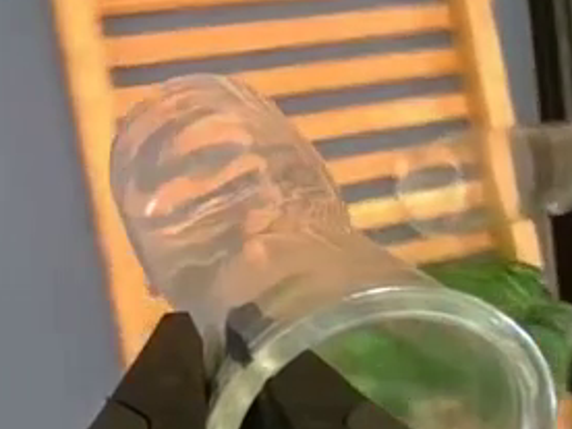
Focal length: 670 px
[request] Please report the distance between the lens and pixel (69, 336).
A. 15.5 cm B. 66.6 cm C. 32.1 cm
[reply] C
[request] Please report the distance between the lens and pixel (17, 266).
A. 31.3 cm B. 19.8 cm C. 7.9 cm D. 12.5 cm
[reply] A
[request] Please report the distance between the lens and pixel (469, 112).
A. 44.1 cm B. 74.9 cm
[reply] A
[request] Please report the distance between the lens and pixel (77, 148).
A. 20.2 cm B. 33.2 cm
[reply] B
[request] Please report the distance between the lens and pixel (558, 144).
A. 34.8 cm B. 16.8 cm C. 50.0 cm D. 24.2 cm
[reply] A
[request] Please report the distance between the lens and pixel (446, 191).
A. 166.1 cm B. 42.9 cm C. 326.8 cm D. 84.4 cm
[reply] B
